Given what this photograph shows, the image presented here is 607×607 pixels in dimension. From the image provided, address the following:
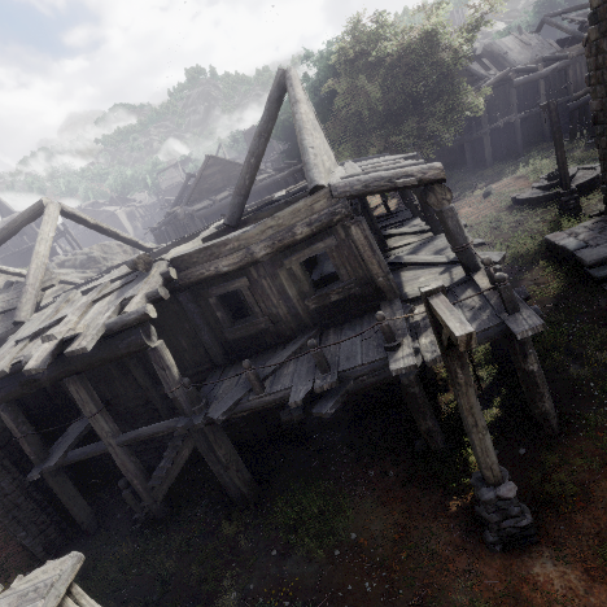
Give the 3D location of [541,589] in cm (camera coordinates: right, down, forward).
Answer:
(357, 429, 581)

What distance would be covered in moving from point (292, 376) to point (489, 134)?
32342 millimetres

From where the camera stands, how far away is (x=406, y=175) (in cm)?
927

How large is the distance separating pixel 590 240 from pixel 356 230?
965cm

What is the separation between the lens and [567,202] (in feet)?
58.8

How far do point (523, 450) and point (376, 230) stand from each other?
8418mm

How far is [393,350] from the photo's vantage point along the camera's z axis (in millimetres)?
8134

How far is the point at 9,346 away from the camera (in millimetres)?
10231

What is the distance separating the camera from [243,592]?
7.69 meters

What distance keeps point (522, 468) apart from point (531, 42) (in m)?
39.0

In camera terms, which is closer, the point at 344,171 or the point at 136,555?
the point at 136,555

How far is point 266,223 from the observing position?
9978 mm

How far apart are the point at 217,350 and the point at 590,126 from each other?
28.7m

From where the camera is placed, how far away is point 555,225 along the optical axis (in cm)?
1716

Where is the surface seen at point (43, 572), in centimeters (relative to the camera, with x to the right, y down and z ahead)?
(-358, 372, 545)

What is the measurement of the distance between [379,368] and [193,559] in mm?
5855

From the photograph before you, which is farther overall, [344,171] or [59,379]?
[344,171]

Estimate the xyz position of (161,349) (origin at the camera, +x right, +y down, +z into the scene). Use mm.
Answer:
(-3078, 1034, 8992)

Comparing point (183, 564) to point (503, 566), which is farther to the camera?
point (183, 564)

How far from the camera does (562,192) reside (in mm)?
17869

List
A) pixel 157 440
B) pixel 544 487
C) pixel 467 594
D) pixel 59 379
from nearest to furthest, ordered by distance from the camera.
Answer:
pixel 467 594 < pixel 544 487 < pixel 59 379 < pixel 157 440

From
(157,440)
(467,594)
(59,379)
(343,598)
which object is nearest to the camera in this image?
(467,594)

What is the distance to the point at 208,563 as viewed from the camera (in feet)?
28.4
